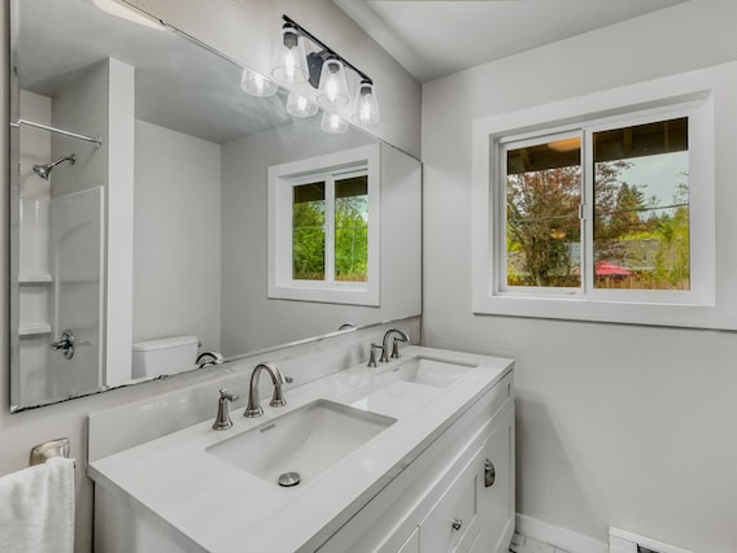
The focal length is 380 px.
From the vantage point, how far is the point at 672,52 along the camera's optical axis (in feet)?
5.11

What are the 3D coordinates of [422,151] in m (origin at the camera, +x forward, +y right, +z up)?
(2.12, 0.30, 0.70)

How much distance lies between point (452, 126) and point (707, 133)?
3.40 feet

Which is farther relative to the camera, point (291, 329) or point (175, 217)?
point (291, 329)

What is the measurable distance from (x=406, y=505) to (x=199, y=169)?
1023 millimetres

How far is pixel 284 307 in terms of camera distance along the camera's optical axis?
1.33m

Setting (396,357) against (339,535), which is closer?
(339,535)

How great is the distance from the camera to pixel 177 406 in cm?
95

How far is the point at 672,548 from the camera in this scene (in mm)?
1564

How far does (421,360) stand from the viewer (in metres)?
1.83

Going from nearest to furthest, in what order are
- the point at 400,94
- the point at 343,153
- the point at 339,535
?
the point at 339,535 → the point at 343,153 → the point at 400,94

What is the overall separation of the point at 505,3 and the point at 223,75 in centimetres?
116

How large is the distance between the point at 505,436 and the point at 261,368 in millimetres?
1149

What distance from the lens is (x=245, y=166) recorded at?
1.19m

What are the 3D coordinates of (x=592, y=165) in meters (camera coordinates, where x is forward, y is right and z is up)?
(1.80, 1.03, 0.51)

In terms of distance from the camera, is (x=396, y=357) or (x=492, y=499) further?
(x=396, y=357)

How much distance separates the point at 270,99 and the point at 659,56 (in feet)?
5.13

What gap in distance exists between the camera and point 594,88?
1706 mm

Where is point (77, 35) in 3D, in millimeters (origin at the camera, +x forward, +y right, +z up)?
(780, -623, 515)

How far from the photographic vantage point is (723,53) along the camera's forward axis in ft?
4.83

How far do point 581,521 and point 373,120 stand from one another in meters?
1.99

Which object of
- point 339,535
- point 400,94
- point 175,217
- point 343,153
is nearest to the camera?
point 339,535

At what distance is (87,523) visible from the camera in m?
0.79
